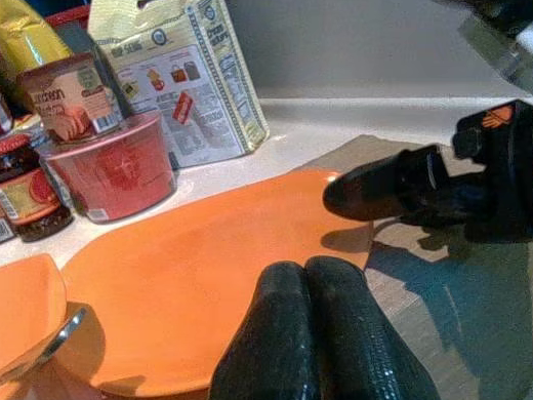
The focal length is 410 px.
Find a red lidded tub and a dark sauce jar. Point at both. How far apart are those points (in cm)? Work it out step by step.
Red lidded tub: at (111, 163), depth ≈ 39.1 cm
Dark sauce jar: at (17, 191), depth ≈ 41.1 cm
Gap in the image plane ≈ 10.5 cm
Depth gap = 41.1 − 39.1 = 2.0 cm
Total distance = √(gap in the image plane² + depth gap²) = √(10.5² + 2.0²) = 10.7 cm
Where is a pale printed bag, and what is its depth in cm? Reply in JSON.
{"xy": [182, 72], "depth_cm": 44.0}
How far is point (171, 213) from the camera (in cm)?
36.3
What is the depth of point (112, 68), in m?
0.458
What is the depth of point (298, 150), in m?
0.461
